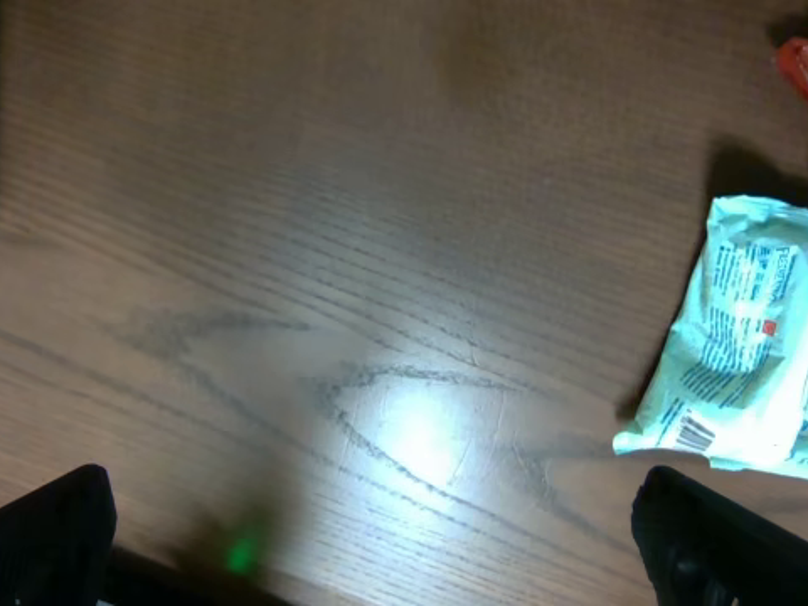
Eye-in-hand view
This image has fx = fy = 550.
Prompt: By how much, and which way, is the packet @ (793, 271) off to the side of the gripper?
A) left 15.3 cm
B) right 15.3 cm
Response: B

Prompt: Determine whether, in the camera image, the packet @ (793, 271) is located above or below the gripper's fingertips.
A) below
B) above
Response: B

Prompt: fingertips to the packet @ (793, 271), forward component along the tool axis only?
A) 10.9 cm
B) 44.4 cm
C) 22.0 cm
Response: A

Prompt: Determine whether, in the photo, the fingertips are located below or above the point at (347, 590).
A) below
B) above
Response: B

